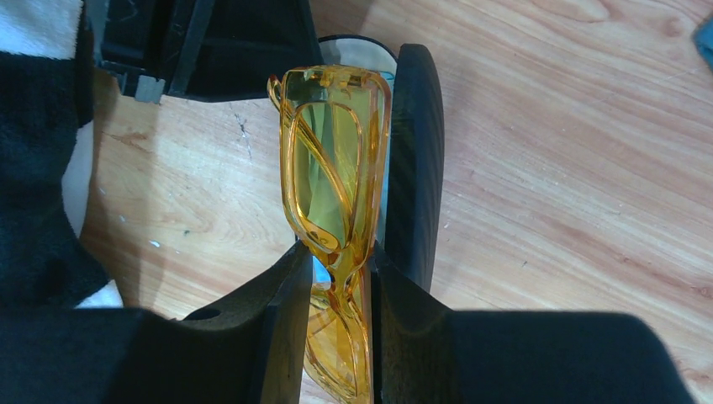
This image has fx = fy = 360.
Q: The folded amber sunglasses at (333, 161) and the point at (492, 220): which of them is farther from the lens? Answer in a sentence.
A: Of the folded amber sunglasses at (333, 161) and the point at (492, 220), the one farther from the camera is the point at (492, 220).
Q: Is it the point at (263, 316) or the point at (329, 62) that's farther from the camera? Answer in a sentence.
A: Looking at the point at (263, 316) and the point at (329, 62), the one further back is the point at (329, 62).
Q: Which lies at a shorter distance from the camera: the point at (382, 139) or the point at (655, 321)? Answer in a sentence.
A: Of the point at (382, 139) and the point at (655, 321), nearest the camera position is the point at (382, 139).
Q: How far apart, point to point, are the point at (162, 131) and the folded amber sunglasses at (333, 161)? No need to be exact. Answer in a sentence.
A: The straight-line distance between the point at (162, 131) and the folded amber sunglasses at (333, 161) is 0.15 metres.
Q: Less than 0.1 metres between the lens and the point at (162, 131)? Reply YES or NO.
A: NO
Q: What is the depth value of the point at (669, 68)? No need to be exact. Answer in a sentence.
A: Looking through the camera, the point at (669, 68) is about 0.18 metres away.
